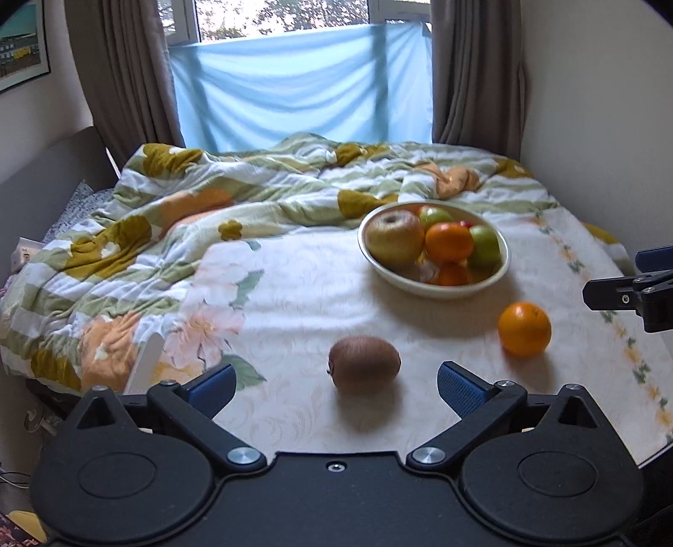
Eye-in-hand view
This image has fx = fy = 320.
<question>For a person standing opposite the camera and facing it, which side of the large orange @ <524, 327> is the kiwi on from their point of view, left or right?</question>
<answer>right</answer>
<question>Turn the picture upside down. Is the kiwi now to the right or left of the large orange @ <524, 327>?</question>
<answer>right</answer>
